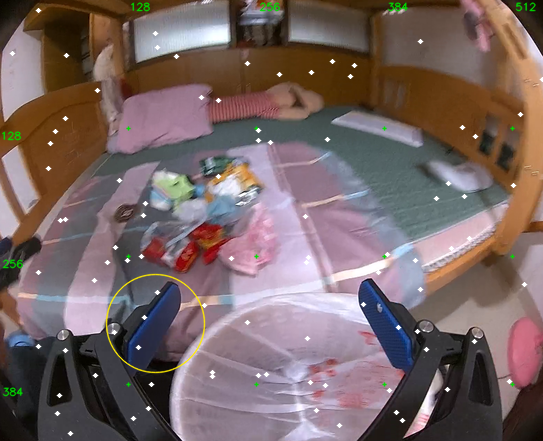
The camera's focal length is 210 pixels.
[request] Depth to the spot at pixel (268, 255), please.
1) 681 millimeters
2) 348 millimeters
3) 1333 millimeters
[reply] 2)
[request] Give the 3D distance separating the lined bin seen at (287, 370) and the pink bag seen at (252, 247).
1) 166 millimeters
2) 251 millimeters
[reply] 2)
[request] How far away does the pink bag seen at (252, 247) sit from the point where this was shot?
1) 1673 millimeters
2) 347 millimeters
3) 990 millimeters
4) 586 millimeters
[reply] 2)
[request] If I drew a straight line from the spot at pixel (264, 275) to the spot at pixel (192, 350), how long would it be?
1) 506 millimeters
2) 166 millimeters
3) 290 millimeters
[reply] 2)
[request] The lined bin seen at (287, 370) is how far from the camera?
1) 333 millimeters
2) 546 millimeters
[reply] 1)
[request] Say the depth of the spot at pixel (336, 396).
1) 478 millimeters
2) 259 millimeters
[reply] 2)
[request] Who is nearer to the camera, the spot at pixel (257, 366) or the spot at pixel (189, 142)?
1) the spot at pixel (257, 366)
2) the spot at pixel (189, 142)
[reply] 1)
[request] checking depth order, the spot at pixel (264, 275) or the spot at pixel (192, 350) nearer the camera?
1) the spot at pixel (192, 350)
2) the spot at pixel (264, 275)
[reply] 1)
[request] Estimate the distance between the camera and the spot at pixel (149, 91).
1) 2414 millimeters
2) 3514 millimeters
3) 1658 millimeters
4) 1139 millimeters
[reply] 4)
